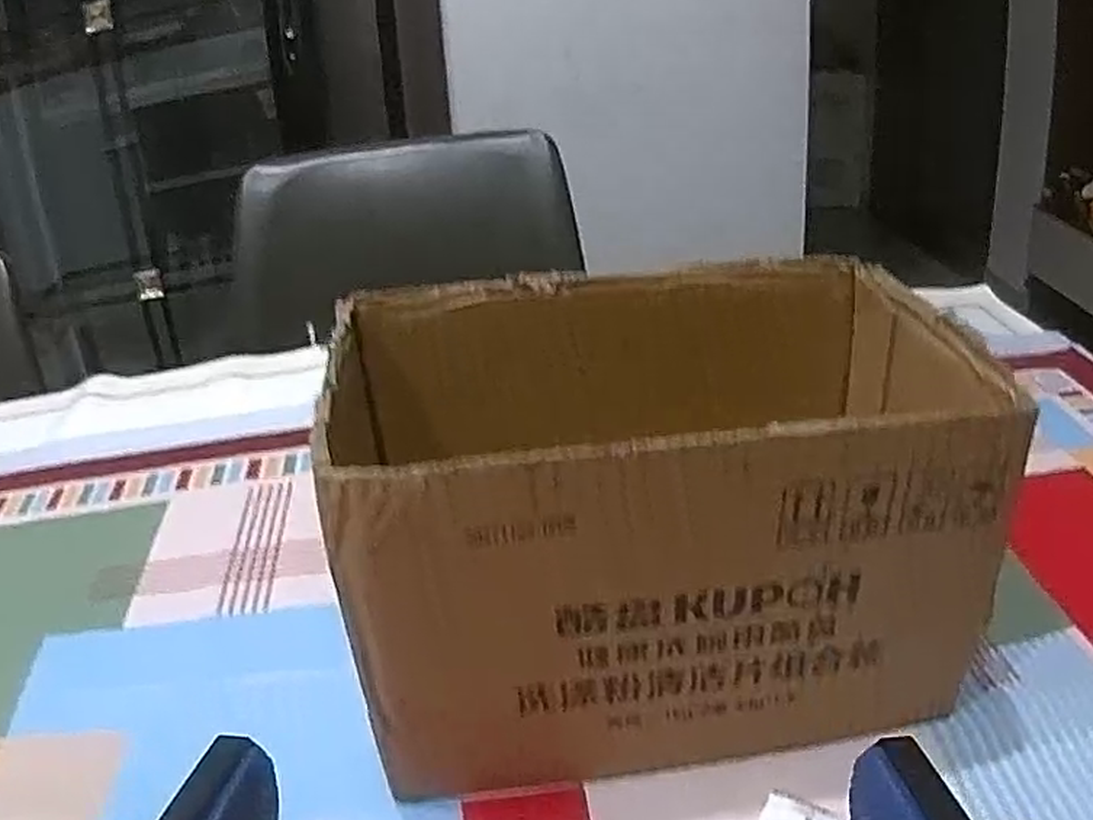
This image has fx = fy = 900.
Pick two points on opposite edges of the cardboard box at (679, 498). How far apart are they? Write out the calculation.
Real span ≈ 19.9 cm
Edges: (657, 276), (705, 759)
Span in the image = √((705 - 657)² + (759 - 276)²) = 485 px
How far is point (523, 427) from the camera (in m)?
0.398
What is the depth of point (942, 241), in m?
2.929
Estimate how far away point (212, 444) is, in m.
0.579
